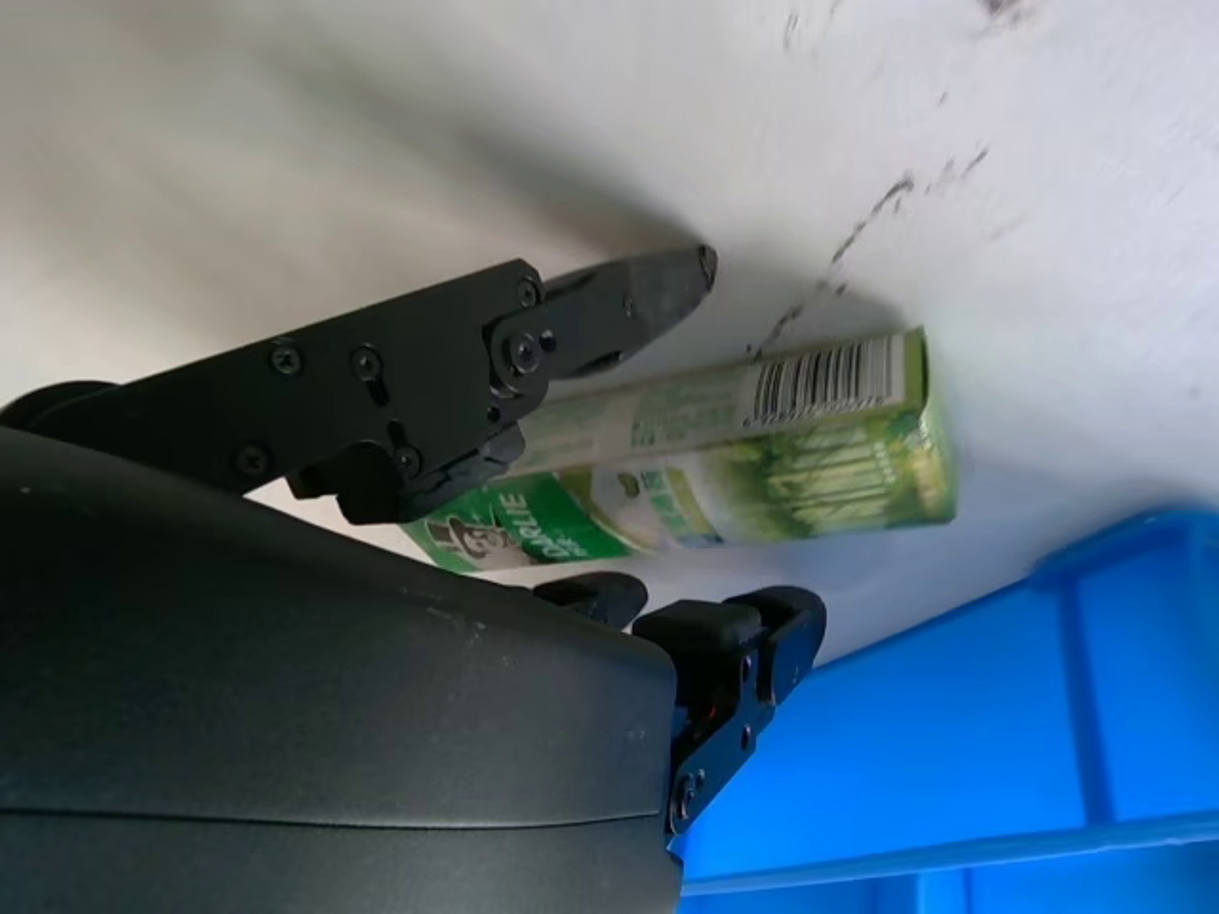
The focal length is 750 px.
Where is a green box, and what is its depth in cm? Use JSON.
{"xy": [814, 442], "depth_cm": 14.5}
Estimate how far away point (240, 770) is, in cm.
5.4
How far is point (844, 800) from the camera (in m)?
0.22
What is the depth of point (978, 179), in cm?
12.5
